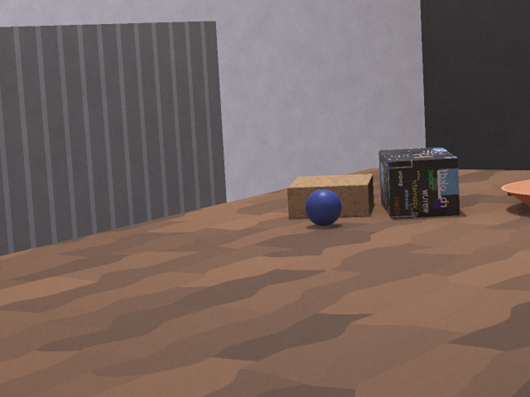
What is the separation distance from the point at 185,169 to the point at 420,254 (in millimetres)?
885

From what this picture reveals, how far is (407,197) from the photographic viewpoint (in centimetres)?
133.5

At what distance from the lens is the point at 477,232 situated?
1215 millimetres

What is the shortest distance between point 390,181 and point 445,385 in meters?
0.650

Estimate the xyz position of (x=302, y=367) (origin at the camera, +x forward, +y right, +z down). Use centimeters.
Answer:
(75.1, 2.3, 10.5)

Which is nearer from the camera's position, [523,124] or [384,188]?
[384,188]

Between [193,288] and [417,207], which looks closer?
[193,288]

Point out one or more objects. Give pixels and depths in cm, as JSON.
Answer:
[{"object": "ball", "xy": [323, 208], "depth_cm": 129.4}]

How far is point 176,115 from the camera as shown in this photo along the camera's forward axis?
6.332 feet

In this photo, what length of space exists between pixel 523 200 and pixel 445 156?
0.098 metres

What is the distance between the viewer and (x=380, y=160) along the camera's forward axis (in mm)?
1443

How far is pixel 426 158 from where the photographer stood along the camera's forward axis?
1.337 meters

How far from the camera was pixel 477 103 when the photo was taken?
77.84 inches

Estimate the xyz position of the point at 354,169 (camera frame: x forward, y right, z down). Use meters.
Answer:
(4.497, 0.330, -0.106)

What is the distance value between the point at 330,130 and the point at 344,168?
0.505 feet

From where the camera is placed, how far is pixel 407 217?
52.69 inches

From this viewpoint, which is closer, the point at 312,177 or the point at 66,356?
the point at 66,356

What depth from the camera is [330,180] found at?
1.419m
